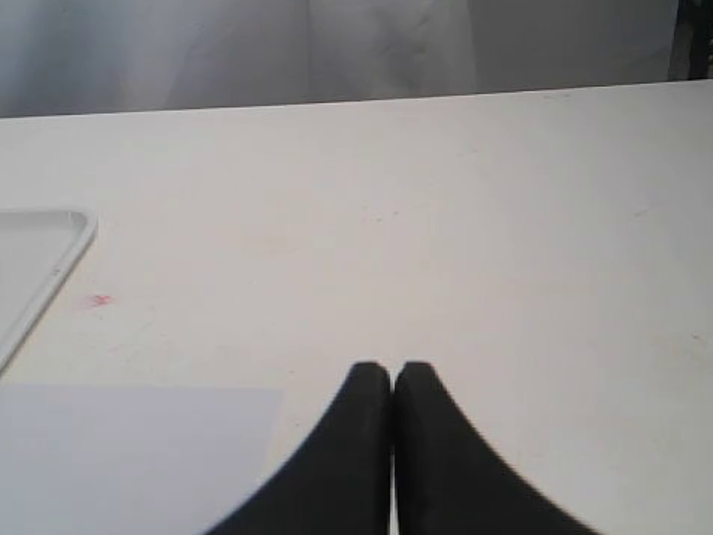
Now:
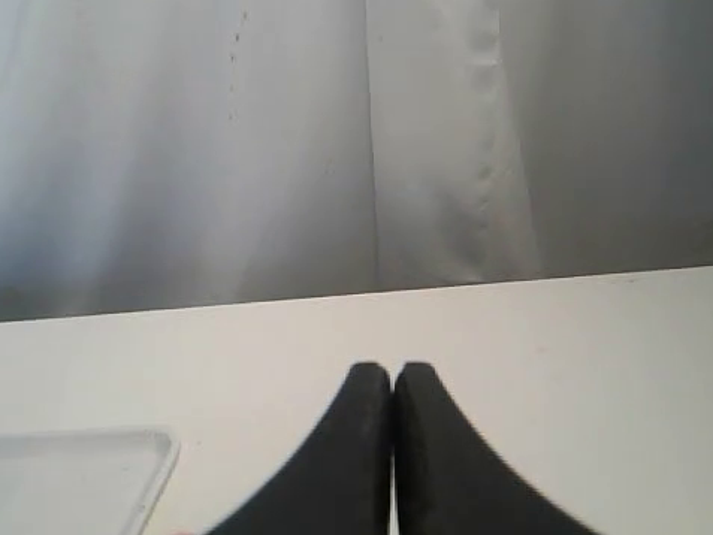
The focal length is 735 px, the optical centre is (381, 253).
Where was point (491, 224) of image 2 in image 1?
[429, 48]
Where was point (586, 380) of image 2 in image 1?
[514, 174]
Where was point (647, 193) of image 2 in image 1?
[589, 22]
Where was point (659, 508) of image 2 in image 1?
[574, 273]
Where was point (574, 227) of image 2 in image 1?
[514, 56]
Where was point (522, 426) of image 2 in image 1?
[448, 211]
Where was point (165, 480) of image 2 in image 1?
[82, 252]
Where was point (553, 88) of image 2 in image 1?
out of view
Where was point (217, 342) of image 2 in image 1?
[139, 141]
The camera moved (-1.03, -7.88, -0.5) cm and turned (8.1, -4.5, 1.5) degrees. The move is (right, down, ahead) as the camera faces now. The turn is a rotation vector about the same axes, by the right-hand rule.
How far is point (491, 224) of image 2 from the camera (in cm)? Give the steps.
Same point in image 1: (429, 48)
Lens distortion: small
Without the rotation = (429, 48) rotated by (-8.1, 4.5, -1.5) degrees = (481, 153)
Parallax in y = 153 - 224 = -71 px
Pixels from centre = 153 - 253 = -100 px
Depth = (focal length × move down - pixels from centre × move ahead) / parallax = (735 × (-7.88) - (-100) × (-0.5)) / (-71) = (-5791.8 - 50) / (-71) = -5841.8 / (-71) = 82.3 cm
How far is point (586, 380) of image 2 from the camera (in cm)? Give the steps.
Same point in image 1: (514, 174)
Lens distortion: small
Without the rotation = (514, 174) rotated by (-8.1, 4.5, -1.5) degrees = (573, 274)
Parallax in y = 274 - 380 = -106 px
Pixels from centre = 274 - 253 = 21 px
Depth = (focal length × move down - pixels from centre × move ahead) / parallax = (735 × (-7.88) - 21 × (-0.5)) / (-106) = (-5791.8 - (-10.5)) / (-106) = -5781.3 / (-106) = 54.5 cm
